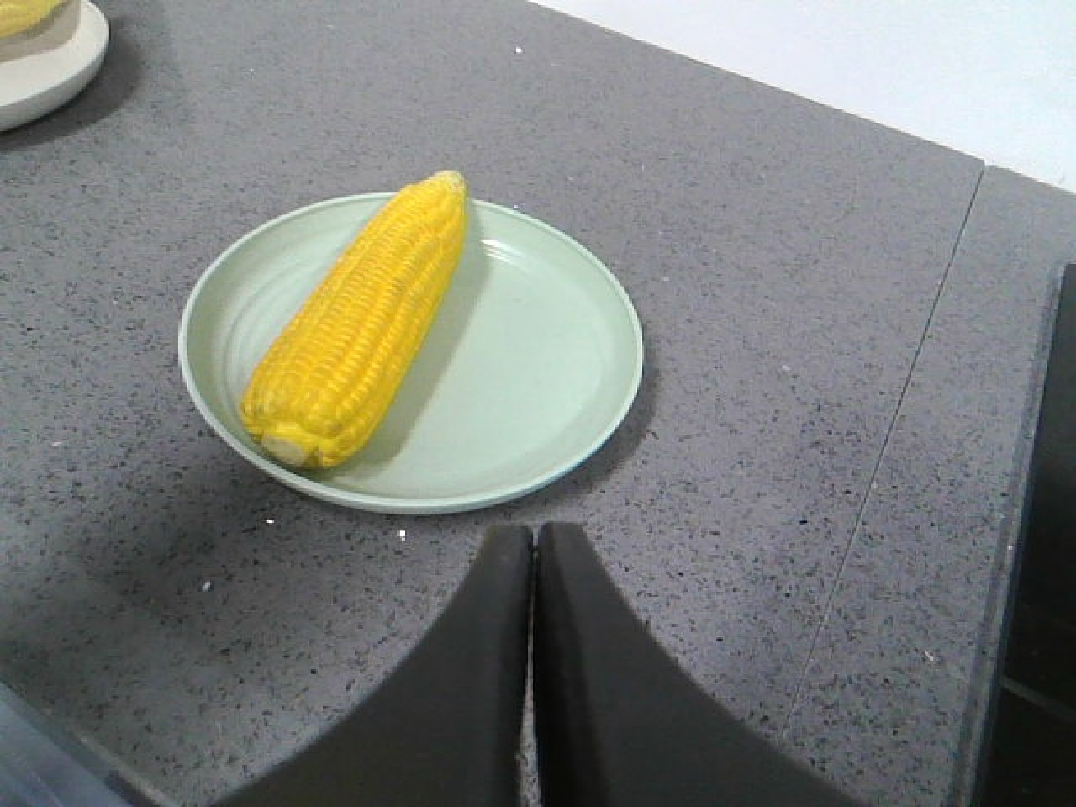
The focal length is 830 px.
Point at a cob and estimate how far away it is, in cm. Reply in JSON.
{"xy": [323, 387], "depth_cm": 30.4}
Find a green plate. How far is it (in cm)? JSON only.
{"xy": [522, 382], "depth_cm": 36.8}
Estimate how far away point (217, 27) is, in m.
0.576
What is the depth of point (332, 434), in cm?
30.3
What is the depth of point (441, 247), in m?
0.369
